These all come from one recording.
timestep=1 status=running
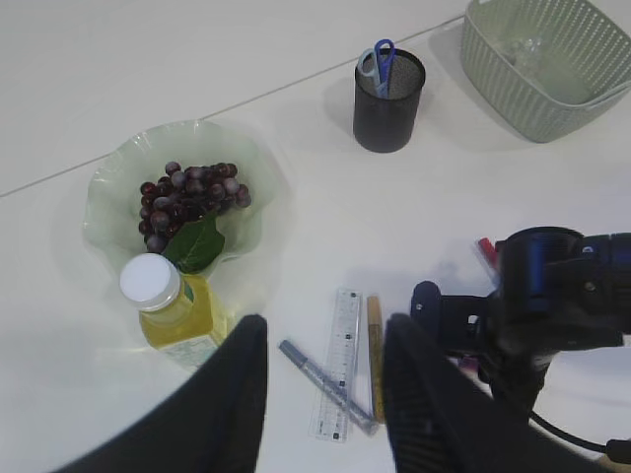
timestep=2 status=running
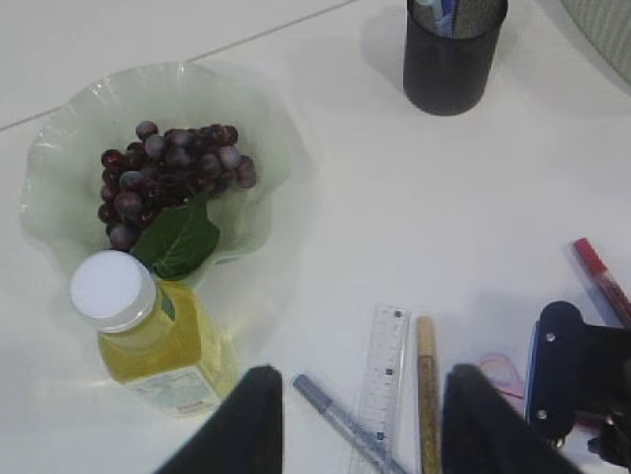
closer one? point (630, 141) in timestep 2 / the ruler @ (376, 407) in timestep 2 ruler @ (376, 407) in timestep 2
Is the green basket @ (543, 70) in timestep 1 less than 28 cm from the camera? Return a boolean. false
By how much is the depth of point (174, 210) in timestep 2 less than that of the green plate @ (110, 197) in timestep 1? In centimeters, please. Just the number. 8
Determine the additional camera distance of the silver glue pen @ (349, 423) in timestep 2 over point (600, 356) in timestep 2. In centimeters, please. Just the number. 13
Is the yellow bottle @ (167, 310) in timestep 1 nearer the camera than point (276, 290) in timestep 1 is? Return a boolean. true
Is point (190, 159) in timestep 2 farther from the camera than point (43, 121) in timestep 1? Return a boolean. false
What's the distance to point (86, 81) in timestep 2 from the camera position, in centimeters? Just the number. 67
